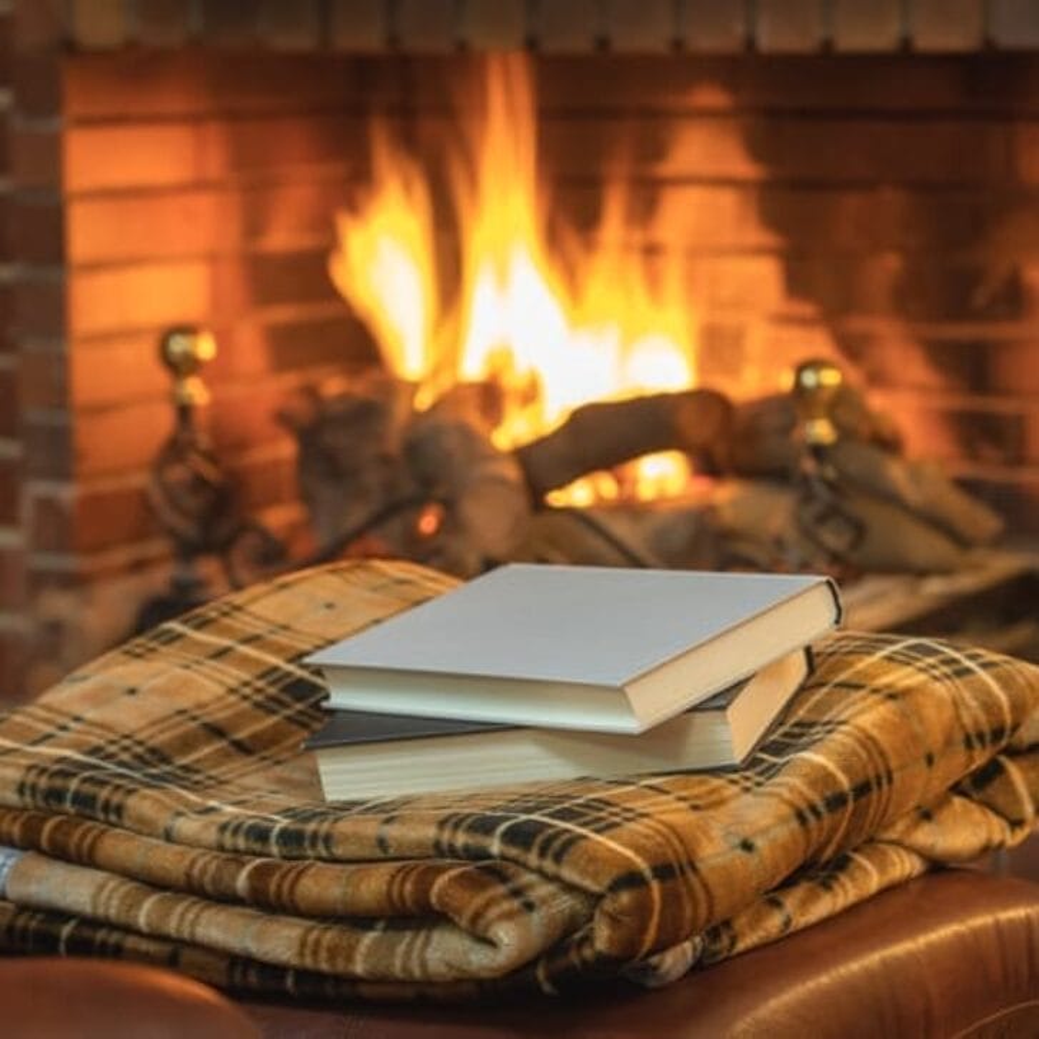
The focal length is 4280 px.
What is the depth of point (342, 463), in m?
3.867
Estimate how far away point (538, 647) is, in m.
1.612
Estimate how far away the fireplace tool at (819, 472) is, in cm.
352.4
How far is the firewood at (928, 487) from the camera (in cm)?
365.2
